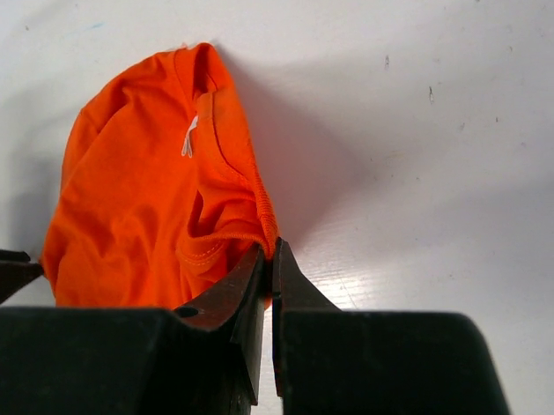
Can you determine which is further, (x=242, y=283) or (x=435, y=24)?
(x=435, y=24)

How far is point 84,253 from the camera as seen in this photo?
0.311 m

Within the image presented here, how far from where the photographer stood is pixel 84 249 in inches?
12.17

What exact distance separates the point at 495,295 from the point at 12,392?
260 mm

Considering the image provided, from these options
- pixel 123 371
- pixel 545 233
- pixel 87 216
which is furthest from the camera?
pixel 87 216

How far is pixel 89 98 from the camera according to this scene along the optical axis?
1.059ft

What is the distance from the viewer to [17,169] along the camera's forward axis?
14.58 inches

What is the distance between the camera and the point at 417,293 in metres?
0.242

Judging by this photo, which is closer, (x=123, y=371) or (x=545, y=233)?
(x=123, y=371)

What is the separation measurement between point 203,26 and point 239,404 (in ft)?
0.909

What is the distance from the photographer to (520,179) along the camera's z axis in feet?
0.692

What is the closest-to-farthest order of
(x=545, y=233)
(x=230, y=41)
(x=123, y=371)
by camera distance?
1. (x=123, y=371)
2. (x=545, y=233)
3. (x=230, y=41)

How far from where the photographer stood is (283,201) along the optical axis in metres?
0.268

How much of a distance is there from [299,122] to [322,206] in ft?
0.213

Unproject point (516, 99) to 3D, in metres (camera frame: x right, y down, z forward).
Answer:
(0.146, -0.066, 0.206)

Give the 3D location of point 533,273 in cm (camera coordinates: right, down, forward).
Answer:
(16.3, 4.2, 21.5)

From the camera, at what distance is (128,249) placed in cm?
29.8

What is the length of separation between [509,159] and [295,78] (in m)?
0.152

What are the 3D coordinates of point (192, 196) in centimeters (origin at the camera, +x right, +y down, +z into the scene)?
(-6.5, -0.9, 26.7)

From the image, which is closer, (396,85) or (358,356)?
(358,356)

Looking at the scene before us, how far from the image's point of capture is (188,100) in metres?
0.263

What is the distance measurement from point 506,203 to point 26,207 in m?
0.444

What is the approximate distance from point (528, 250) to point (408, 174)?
89mm
